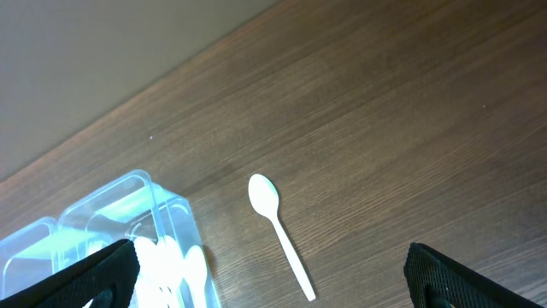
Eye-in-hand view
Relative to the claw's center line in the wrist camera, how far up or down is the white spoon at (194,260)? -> Target offset 20.4 cm down.
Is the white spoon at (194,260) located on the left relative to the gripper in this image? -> yes
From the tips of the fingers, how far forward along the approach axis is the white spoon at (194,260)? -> Around 19.5 cm forward.
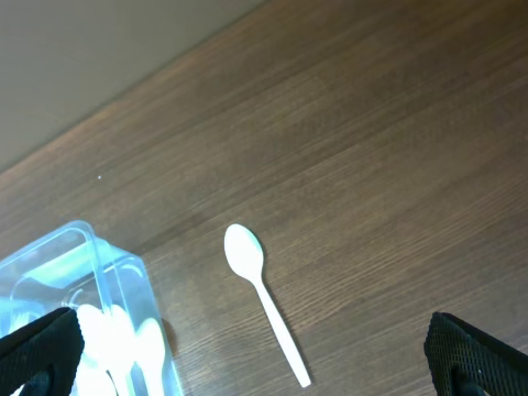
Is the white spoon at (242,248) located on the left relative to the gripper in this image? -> yes
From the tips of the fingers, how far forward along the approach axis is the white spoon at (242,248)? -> Around 24.3 cm forward.
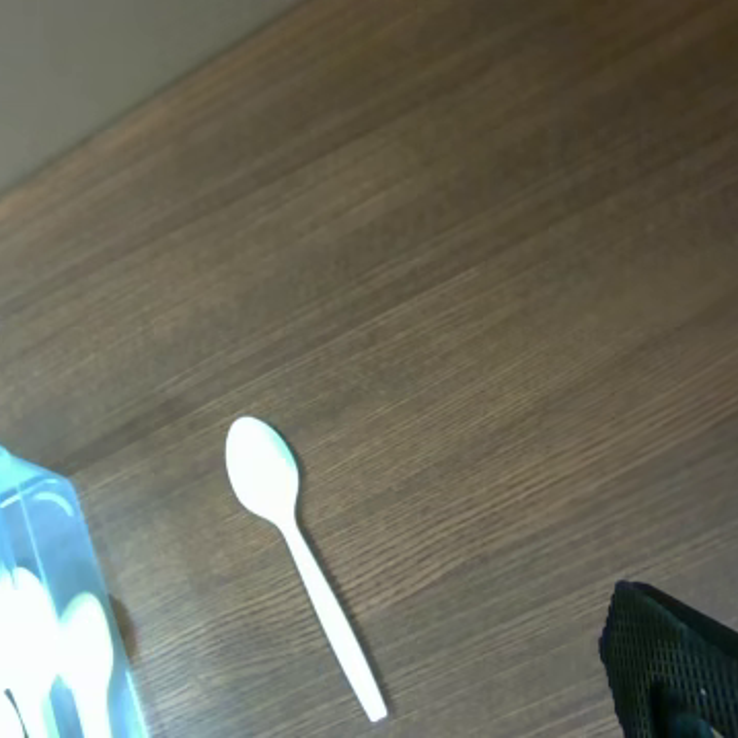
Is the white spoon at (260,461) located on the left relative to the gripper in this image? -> yes
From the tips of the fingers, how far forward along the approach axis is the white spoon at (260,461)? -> Around 24.3 cm forward.
